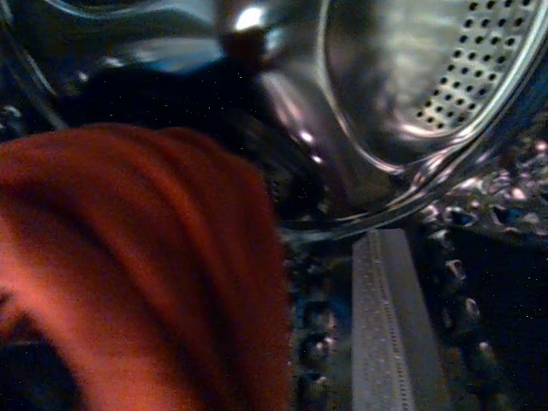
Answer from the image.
What's the depth to point [464, 151], in inches? Just the number.
13.7
What's nearer the camera in this picture, point [455, 163] or point [522, 94]?
point [522, 94]
From where this photo was taken, how far away is point [484, 107], in inches? Just the number.
13.1
How far are point [387, 133] and point [522, 94] from each other, in inches? Just the number.
4.9
Estimate depth: point [471, 148]. (in inches) Just the number.
13.5
How far does the camera sit from point [387, 133], in inches? Just the number.
14.6
